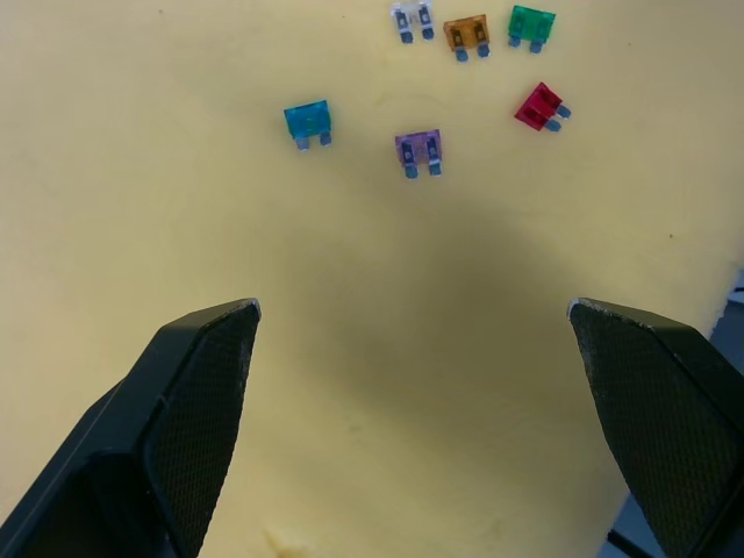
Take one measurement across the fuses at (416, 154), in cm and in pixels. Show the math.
Real size ~ 1.7 cm
Endpoints: (399, 156), (440, 152)
Apparent size = sqrt((440 - 399)**2 + (156 - 152)**2) = 41 px
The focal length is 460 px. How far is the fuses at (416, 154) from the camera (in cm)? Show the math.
Distance from the camera = focal length * real size / apparent size = 460 * 1.7 / 41 = 19.1 cm
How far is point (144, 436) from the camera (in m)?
0.06
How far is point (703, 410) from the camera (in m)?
0.06
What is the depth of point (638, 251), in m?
0.18
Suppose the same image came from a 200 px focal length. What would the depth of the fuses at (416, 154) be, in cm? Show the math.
Distance from the camera = focal length * real size / apparent size = 200 * 1.7 / 41 = 8.3 cm
